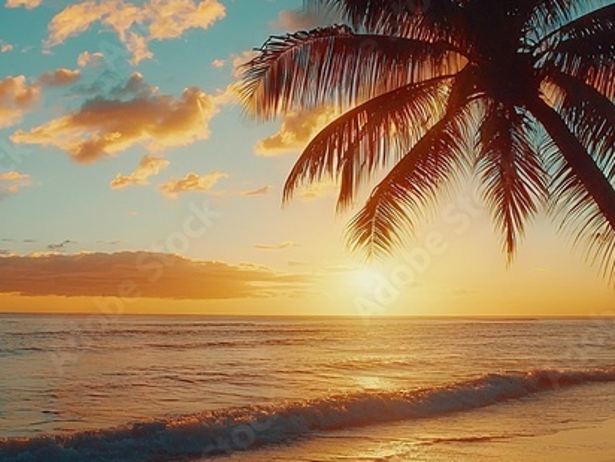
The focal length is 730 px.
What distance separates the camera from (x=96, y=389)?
68.8ft

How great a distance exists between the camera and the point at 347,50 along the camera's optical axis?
24.2 ft

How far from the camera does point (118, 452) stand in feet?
40.6

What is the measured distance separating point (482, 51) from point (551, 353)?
121 feet

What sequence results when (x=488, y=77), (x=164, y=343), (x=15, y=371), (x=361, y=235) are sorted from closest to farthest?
(x=488, y=77)
(x=361, y=235)
(x=15, y=371)
(x=164, y=343)

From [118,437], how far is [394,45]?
8.98m

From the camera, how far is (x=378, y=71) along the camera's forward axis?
7445 millimetres

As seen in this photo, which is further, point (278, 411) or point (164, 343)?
point (164, 343)

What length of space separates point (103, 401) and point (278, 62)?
13185 mm

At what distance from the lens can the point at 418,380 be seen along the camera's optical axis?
2376 cm

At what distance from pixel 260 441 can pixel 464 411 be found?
20.8ft

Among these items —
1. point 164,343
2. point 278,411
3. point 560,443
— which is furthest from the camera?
point 164,343

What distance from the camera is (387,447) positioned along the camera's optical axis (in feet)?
42.3

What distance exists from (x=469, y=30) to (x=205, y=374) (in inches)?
847

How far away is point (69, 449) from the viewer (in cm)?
1212

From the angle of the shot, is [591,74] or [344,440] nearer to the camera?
[591,74]

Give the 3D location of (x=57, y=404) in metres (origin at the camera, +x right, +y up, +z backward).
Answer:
(-6.20, -4.26, -17.81)

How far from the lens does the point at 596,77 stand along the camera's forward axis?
7.25 m

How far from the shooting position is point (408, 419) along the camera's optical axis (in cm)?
1678

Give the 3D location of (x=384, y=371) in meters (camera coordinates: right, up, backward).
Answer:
(2.85, -5.26, -27.77)

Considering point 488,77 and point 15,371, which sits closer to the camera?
point 488,77

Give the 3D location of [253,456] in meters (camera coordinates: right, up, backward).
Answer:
(-0.93, -3.74, -12.23)

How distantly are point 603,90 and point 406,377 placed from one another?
18656mm
